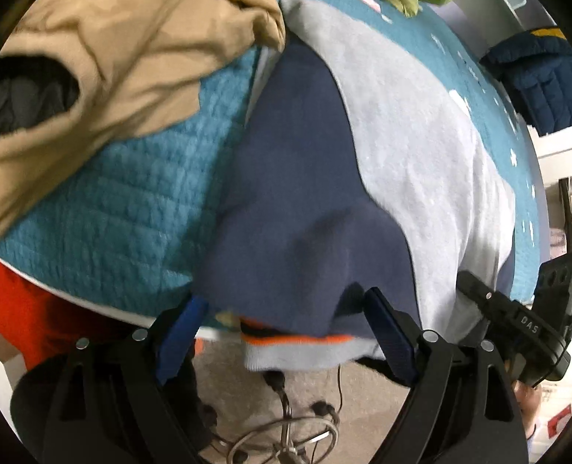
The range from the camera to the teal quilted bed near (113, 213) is 87 millimetres.
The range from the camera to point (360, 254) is 104 millimetres.
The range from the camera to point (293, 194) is 94 millimetres.
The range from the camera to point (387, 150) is 110 millimetres.
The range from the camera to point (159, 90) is 68 millimetres.
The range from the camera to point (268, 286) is 87 millimetres.
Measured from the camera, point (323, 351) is 111 millimetres away.
